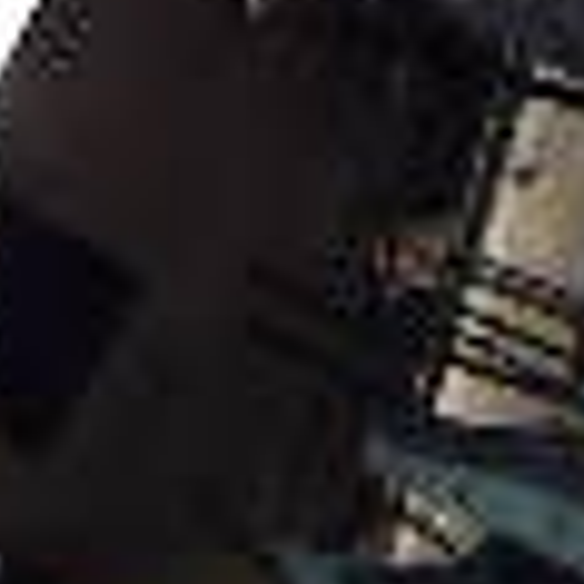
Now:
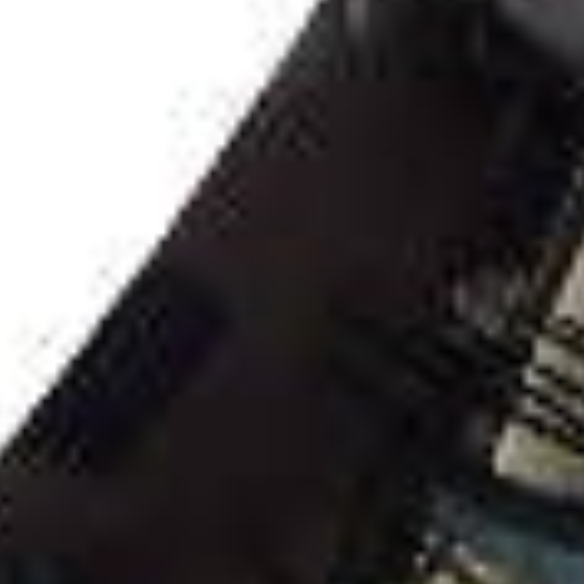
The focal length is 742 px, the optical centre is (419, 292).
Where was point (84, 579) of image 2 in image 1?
[37, 556]
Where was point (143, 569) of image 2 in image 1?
[99, 546]
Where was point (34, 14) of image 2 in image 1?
out of view
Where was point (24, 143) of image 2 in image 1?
out of view
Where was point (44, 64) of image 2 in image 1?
out of view
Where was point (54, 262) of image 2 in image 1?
out of view
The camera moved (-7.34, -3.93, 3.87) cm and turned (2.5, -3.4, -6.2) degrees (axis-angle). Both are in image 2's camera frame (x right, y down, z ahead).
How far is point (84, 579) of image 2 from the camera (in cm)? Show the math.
Same point in image 1: (37, 556)
Lens distortion: too large to triangulate
Estimated depth ≈ 123.2 cm
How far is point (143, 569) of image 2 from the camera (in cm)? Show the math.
Same point in image 1: (99, 546)
Lens distortion: too large to triangulate
Estimated depth ≈ 134.8 cm
